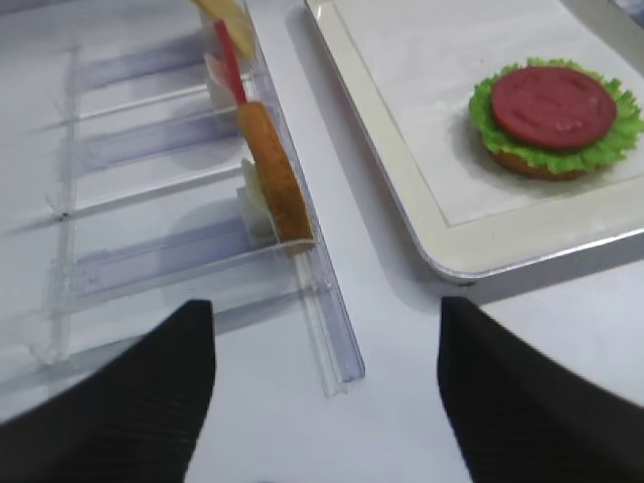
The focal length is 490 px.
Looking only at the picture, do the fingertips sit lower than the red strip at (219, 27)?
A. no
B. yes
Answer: B.
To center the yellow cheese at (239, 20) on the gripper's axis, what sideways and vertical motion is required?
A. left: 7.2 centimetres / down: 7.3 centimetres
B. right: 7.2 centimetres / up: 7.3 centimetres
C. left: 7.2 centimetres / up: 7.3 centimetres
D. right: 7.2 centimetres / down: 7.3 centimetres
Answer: C.
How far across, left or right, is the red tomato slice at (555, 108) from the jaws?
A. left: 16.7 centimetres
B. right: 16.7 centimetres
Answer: B.
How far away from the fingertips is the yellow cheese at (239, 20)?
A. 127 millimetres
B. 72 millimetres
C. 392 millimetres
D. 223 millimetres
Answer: C.
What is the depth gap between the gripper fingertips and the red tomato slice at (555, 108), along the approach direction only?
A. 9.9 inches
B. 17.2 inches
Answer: A.
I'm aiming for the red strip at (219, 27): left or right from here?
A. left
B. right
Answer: A.
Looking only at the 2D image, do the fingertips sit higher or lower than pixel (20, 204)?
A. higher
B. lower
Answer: B.
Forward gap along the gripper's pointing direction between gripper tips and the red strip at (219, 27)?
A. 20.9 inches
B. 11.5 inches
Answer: B.
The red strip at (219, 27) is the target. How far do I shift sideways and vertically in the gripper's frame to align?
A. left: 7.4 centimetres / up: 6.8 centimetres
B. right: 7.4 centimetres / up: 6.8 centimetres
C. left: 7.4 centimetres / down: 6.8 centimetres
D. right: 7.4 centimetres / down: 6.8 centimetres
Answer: A.
